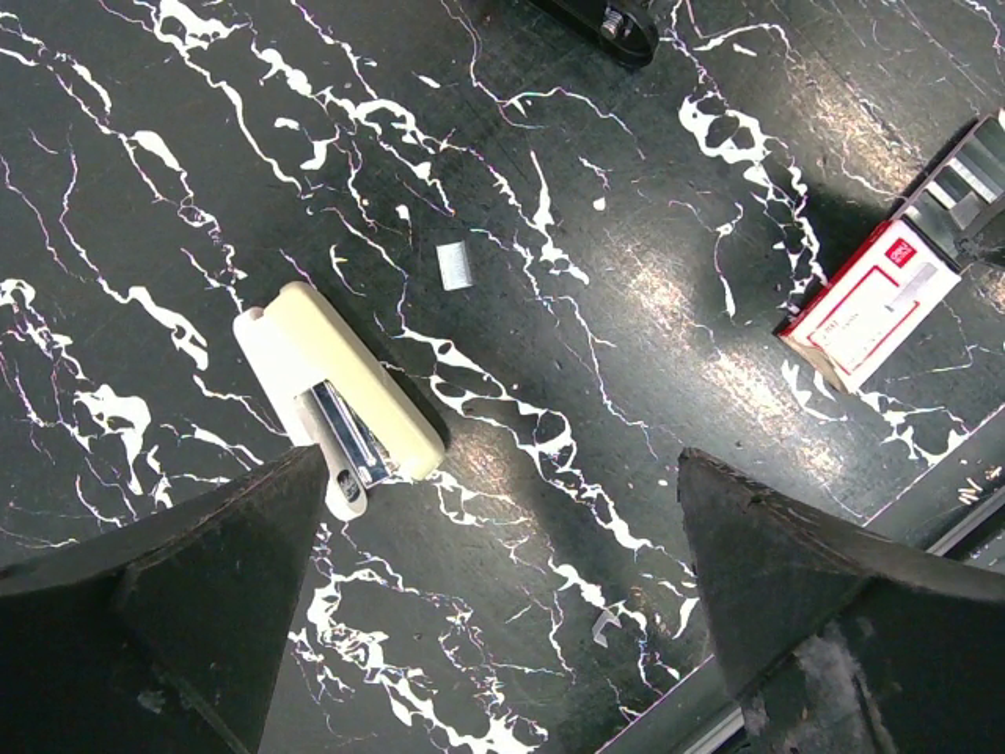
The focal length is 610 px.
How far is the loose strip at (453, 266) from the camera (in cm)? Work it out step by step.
Actual size: about 2.1 cm
Edge pixels: (450, 244), (458, 289)
Apparent size = sqrt((458 - 450)^2 + (289 - 244)^2) = 46 px
Distance = focal length * actual size / apparent size = 610 * 2.1 / 46 = 27.8 cm
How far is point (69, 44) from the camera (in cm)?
28.4
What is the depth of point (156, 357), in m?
0.30
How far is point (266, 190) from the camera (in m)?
0.29
